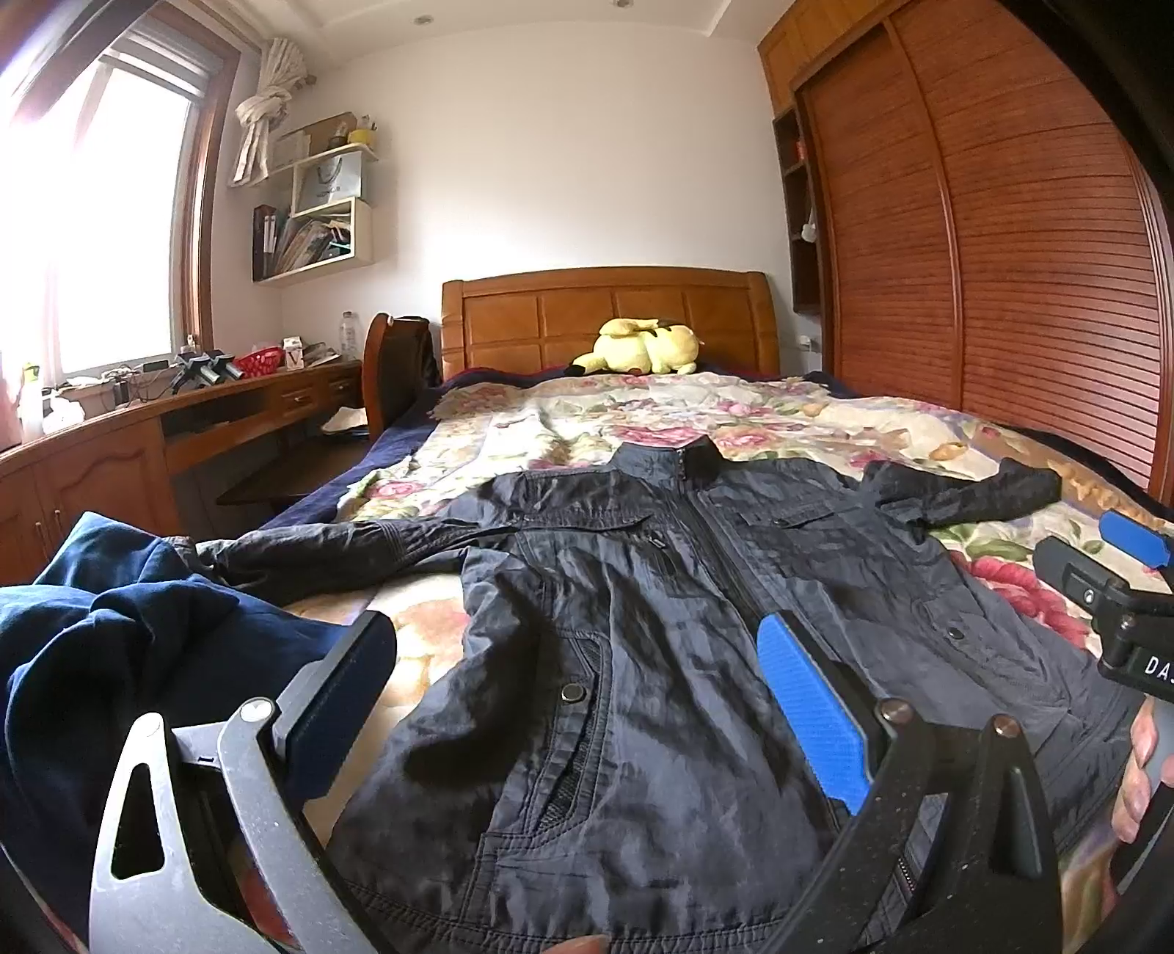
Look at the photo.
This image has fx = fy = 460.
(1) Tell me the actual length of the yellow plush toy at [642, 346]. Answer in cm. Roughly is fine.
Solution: 38 cm
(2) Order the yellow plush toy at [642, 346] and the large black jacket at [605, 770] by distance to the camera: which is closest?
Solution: the large black jacket
